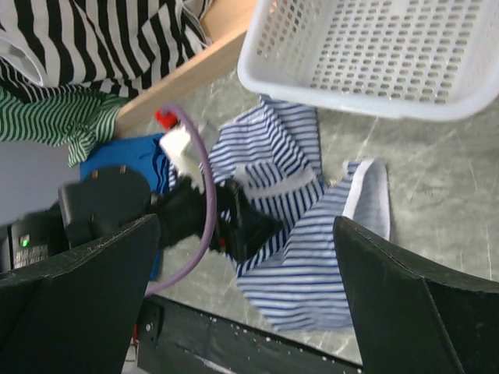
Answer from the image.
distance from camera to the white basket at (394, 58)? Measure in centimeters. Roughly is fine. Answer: 36 cm.
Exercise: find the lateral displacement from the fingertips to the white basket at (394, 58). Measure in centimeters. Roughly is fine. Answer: Right 17 cm.
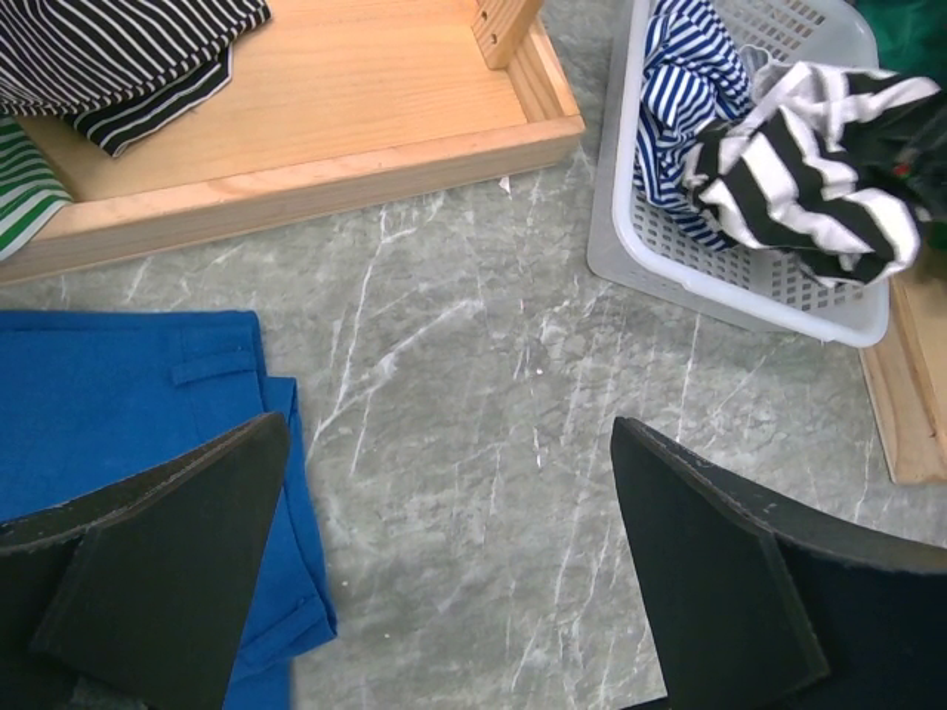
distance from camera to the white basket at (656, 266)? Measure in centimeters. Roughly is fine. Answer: 39 cm.
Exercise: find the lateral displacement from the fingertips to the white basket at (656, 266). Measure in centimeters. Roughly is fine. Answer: Right 13 cm.
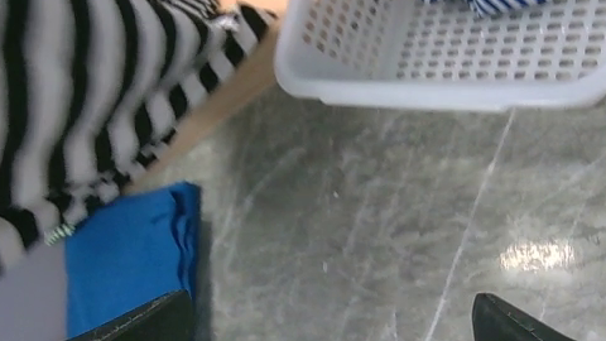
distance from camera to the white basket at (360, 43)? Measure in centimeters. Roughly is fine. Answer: 43 cm.
